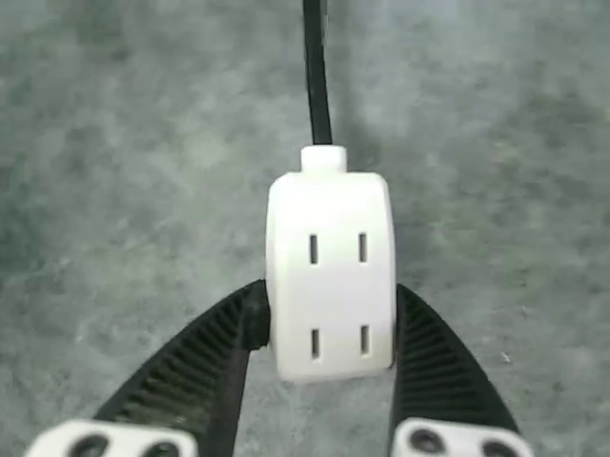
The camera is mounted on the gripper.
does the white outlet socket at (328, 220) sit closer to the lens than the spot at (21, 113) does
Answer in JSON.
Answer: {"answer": true}
